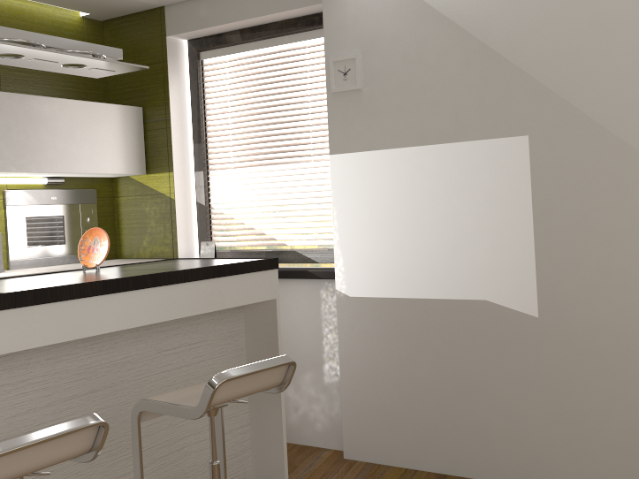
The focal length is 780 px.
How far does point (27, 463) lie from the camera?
6.36ft

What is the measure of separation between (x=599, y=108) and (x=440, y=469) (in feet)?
6.28

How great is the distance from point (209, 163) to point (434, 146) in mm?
1768

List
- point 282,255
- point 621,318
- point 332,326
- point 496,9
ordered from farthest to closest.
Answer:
1. point 282,255
2. point 332,326
3. point 496,9
4. point 621,318

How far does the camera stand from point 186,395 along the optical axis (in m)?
2.71

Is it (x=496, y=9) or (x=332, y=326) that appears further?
(x=332, y=326)

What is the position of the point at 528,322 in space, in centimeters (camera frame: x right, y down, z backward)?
(97, 39, -363)

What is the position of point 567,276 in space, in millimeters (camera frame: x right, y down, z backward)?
(1122, 166, -3509)

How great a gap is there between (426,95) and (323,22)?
74cm

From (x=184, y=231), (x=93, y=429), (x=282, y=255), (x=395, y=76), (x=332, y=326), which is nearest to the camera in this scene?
(x=93, y=429)

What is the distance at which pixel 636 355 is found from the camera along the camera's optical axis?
3362 mm

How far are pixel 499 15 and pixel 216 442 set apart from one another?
2.29 m

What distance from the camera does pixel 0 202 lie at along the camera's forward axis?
460 centimetres

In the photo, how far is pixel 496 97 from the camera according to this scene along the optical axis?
365cm

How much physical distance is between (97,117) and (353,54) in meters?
1.68

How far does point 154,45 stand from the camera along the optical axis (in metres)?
5.00

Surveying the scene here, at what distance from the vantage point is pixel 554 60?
11.4 feet

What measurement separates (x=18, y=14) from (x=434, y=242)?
9.34 ft

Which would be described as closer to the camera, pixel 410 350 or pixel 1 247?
pixel 410 350

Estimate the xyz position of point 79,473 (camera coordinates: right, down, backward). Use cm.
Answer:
(-92, 90, -305)

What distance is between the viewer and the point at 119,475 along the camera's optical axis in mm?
3211

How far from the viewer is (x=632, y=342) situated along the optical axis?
11.1ft

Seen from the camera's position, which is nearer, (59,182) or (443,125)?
(443,125)
